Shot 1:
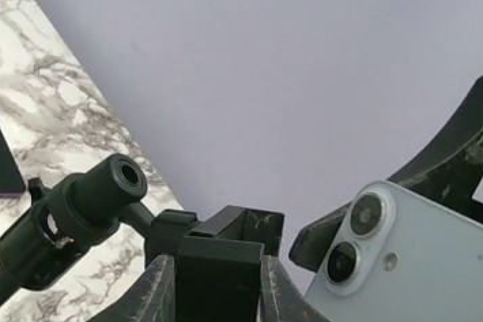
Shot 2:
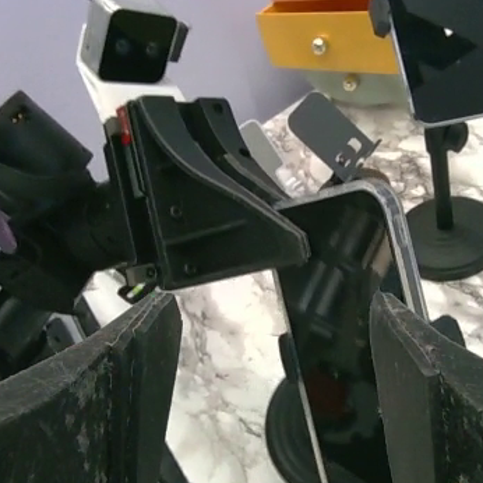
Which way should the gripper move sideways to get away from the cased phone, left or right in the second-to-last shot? Left
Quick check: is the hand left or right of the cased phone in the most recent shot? Left
